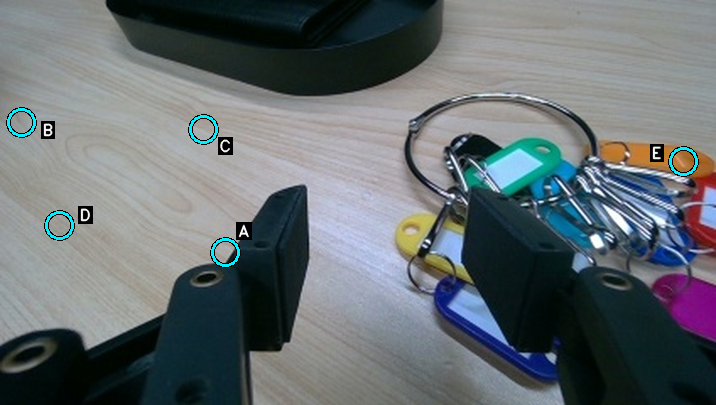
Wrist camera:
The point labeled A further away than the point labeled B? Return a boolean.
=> False
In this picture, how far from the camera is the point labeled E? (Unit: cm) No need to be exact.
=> 15 centimeters.
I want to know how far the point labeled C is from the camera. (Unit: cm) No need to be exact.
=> It's about 22 centimeters away.
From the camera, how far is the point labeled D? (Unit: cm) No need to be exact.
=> Its depth is about 18 centimeters.
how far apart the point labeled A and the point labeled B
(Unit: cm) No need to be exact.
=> Roughly 21 centimeters in a straight line.
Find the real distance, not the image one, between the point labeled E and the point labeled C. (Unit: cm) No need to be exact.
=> roughly 24 centimeters
